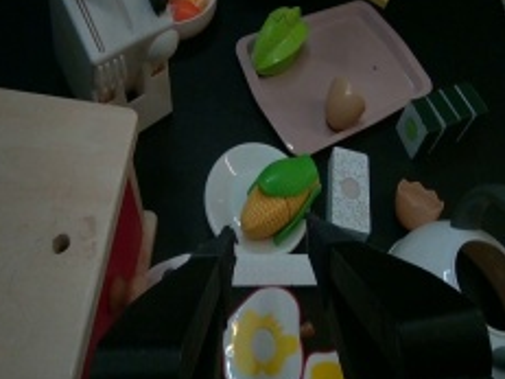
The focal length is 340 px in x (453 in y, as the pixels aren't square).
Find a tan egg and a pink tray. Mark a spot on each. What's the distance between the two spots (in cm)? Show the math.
Tan egg: at (344, 106), depth: about 37.9 cm
Pink tray: at (353, 42), depth: about 47.5 cm
Offset in the image plane: about 9.0 cm
Depth offset = 47.5 - 37.9 = 9.6 cm
Distance = sqrt(offset in the image plane^2 + depth offset^2) = sqrt(9.0^2 + 9.6^2) = 13.2 cm
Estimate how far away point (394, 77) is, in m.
0.456
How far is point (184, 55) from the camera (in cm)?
42.7
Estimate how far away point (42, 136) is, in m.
0.211
